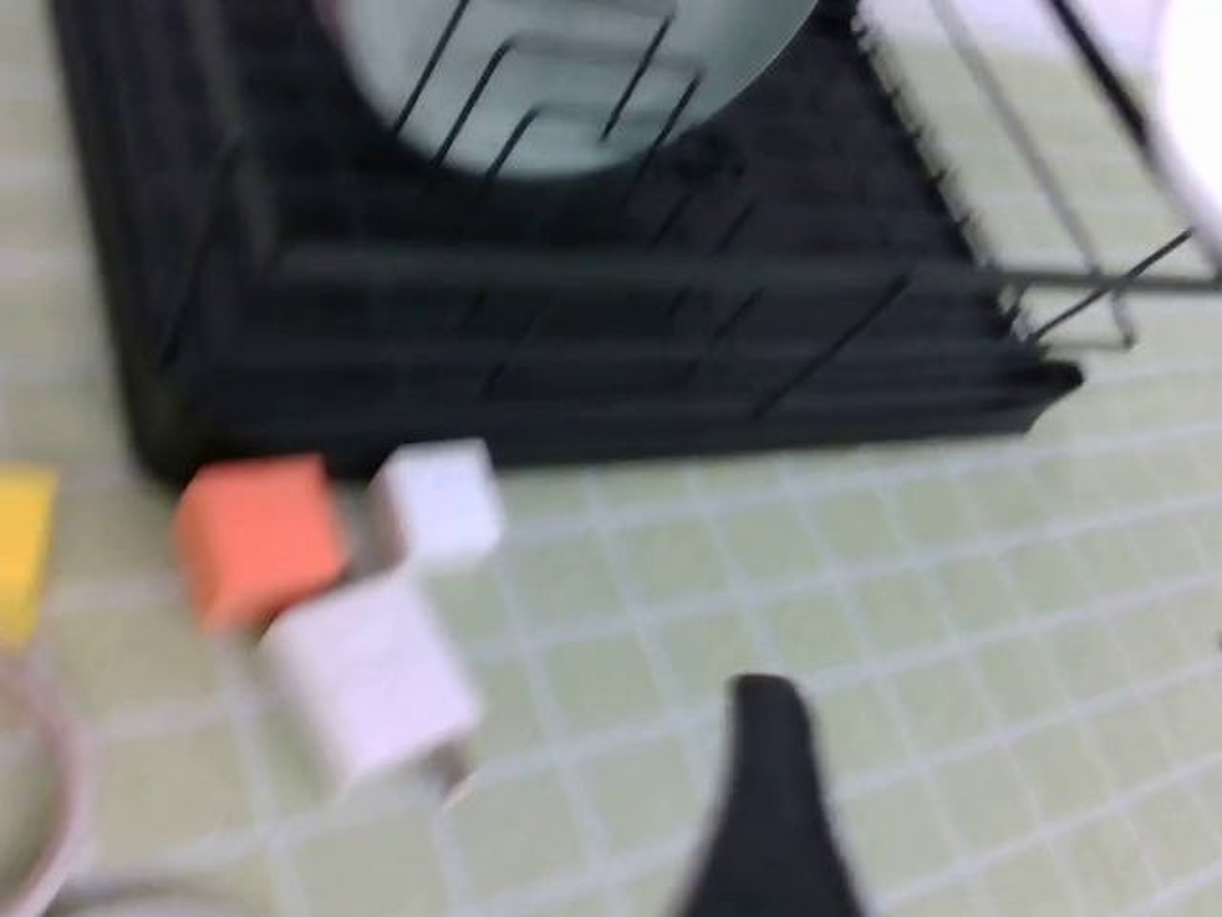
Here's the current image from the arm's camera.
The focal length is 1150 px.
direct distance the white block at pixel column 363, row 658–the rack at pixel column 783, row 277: 0.168 metres
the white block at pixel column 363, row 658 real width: 0.047 metres
